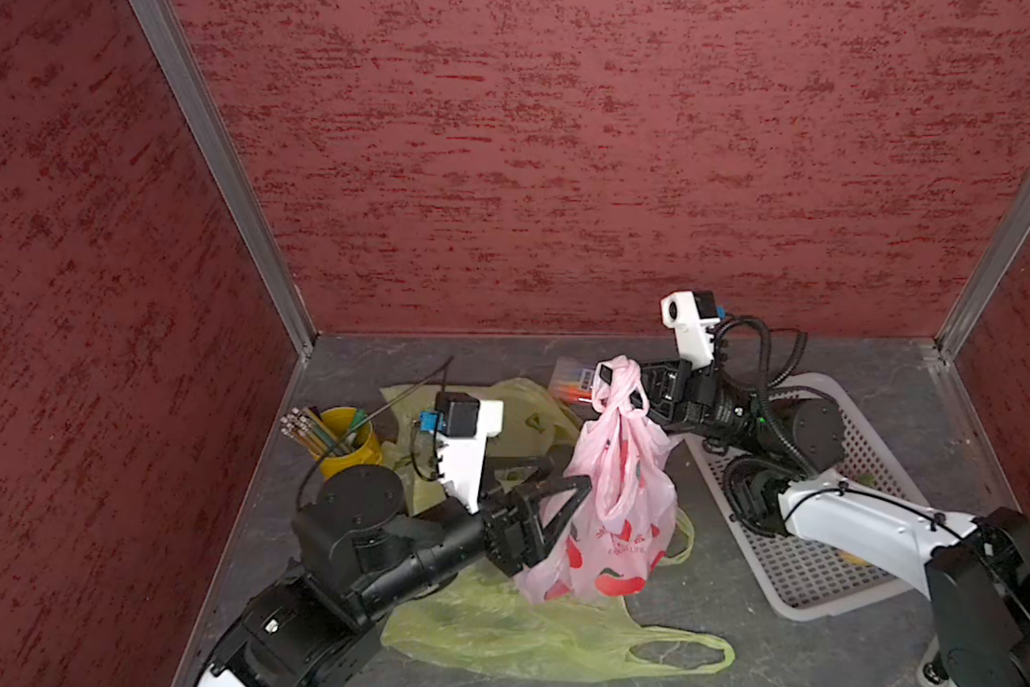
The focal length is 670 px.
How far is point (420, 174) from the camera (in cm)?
100.9
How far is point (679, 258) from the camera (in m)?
1.122
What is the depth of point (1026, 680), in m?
0.475
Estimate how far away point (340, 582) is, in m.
0.453
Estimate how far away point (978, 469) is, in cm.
110.0
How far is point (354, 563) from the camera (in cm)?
45.5
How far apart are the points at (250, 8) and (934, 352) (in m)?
1.206
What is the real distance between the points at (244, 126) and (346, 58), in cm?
19.8
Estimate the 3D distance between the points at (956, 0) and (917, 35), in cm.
5.3
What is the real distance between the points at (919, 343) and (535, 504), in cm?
96.8
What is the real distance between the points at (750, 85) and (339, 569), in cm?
79.4
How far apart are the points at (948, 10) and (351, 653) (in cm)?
96.6
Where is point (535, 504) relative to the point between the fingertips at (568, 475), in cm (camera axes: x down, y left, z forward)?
1.4, 2.3, -7.8
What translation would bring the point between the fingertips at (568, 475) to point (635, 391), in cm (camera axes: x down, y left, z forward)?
-7.6, -6.0, 0.5
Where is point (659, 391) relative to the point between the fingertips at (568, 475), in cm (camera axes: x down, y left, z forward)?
-7.7, -8.5, 3.2
